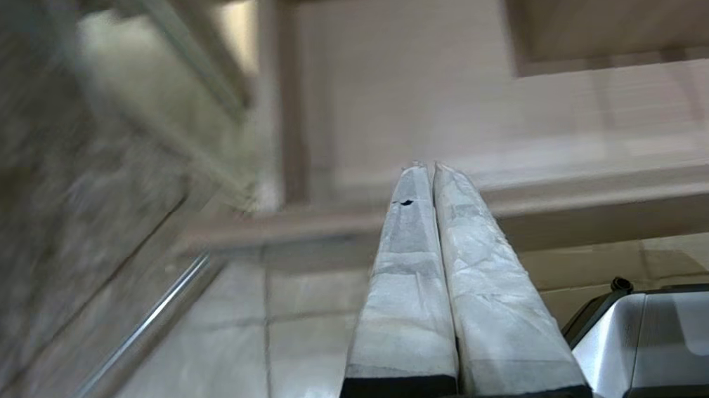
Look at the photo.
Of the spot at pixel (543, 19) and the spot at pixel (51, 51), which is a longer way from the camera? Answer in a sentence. It would be the spot at pixel (51, 51).
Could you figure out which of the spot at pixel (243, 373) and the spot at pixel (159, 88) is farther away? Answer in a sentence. It would be the spot at pixel (159, 88).
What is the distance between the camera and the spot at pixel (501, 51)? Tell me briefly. 49.5 cm or so.
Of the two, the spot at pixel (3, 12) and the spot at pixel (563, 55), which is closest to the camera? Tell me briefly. Should be the spot at pixel (563, 55).
